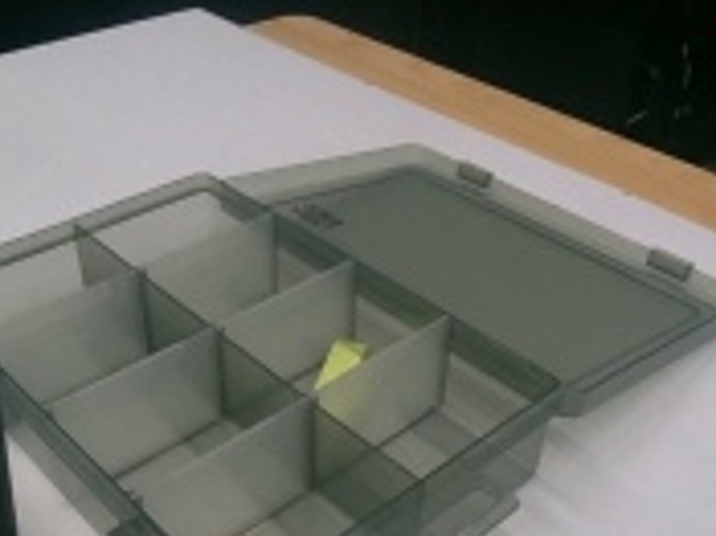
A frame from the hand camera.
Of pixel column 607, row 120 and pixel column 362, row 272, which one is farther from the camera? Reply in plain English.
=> Given pixel column 362, row 272 and pixel column 607, row 120, the farther one from the lens is pixel column 607, row 120.
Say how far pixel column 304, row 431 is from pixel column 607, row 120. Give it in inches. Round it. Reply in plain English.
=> The distance of pixel column 304, row 431 from pixel column 607, row 120 is about 60 inches.
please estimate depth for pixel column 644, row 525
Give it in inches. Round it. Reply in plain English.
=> Seen from the camera, pixel column 644, row 525 lies at a depth of 11 inches.
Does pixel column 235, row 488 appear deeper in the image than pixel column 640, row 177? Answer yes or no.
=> no
